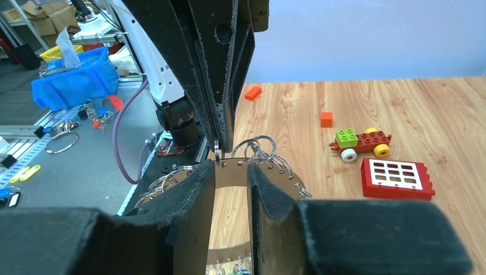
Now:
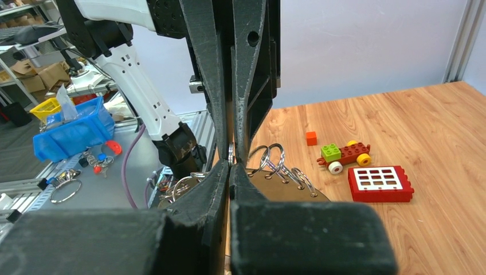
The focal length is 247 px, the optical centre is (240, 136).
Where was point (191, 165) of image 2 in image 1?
[192, 132]
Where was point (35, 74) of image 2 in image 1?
[46, 16]
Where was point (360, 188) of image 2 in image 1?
[373, 182]
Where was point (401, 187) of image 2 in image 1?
[421, 187]
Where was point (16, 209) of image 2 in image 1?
[11, 155]
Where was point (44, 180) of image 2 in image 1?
[41, 128]
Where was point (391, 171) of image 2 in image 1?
[412, 167]
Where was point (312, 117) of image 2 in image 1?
[330, 96]
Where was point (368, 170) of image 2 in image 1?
[386, 163]
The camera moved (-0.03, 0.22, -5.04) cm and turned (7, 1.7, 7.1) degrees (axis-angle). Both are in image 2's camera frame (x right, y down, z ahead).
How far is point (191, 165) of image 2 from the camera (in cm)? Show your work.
Match in image 1: (192, 132)
Lens distortion: small
Without the rotation = (192, 132) rotated by (-7, -1.7, -7.1) degrees = (186, 169)
Parallax in x = 186 - 191 = -5 px, too small to triangulate
Depth by eye ≈ 60.5 cm
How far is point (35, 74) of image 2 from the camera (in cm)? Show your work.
Match in image 1: (46, 16)
Lens distortion: small
Without the rotation = (46, 16) rotated by (-7, -1.7, -7.1) degrees = (32, 73)
Parallax in x = 32 - 35 = -3 px, too small to triangulate
Depth by eye ≈ 318.8 cm
